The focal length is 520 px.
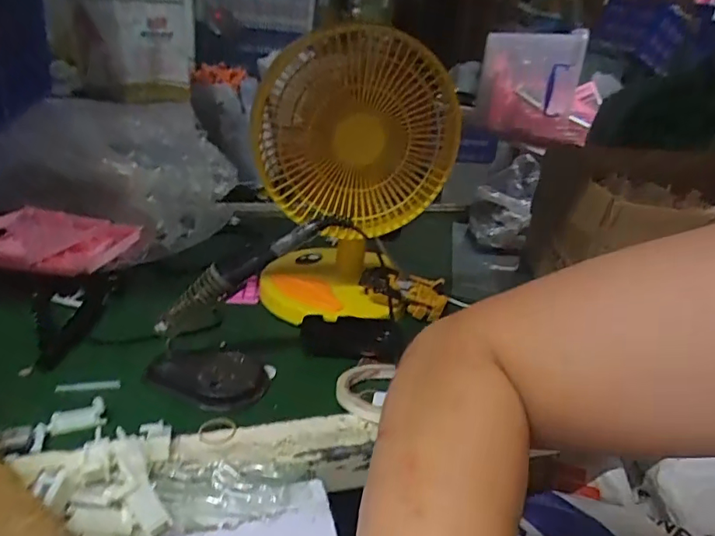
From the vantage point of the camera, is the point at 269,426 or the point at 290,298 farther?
the point at 290,298

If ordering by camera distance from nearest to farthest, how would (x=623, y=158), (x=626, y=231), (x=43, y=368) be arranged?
(x=43, y=368) < (x=626, y=231) < (x=623, y=158)

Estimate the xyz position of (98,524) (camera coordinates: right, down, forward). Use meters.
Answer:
(-0.176, 0.174, 0.351)

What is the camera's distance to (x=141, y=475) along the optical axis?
37.3cm

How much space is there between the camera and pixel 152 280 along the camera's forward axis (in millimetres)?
681

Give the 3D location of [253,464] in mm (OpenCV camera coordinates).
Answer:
(-82, 156, 409)

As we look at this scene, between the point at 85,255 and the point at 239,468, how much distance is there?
40.3 centimetres

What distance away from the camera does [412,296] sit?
0.639 m

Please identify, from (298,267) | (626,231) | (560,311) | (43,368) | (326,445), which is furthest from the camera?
(298,267)

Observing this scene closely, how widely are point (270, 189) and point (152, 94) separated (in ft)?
4.293

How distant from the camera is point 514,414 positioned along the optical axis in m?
0.251

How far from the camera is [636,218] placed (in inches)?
23.03

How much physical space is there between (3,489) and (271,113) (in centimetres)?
44.5

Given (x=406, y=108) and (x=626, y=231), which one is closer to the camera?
(x=406, y=108)

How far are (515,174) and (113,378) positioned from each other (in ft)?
2.849

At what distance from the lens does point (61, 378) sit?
0.500 m

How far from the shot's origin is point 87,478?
37.4 cm

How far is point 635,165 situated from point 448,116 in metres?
0.465

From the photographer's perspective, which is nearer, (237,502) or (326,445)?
(237,502)

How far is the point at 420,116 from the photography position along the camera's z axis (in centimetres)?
54.7

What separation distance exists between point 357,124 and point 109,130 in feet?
1.746

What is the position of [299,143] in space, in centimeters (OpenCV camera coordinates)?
(-7.1, -15.2, 63.2)

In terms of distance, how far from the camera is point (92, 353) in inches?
21.15
